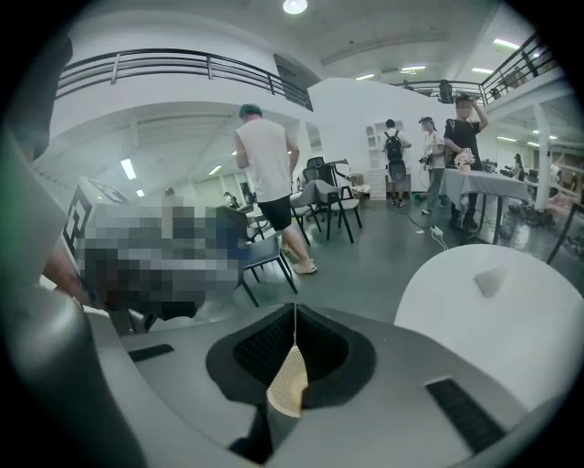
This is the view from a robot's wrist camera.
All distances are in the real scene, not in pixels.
Can you estimate how far the point at x=310, y=236 is from the point at x=396, y=165? Roughly is fine. Answer: 2.3 m
Can you estimate how far the point at x=304, y=154 is from the point at x=396, y=138? Roughly is fine. Answer: 2.2 m
Can you estimate how far the point at x=395, y=227 is from the point at x=330, y=149? Roughly is fine. Answer: 3.1 m
Figure out whether the point at x=396, y=138 or the point at x=363, y=196 is nearer the camera. Answer: The point at x=396, y=138
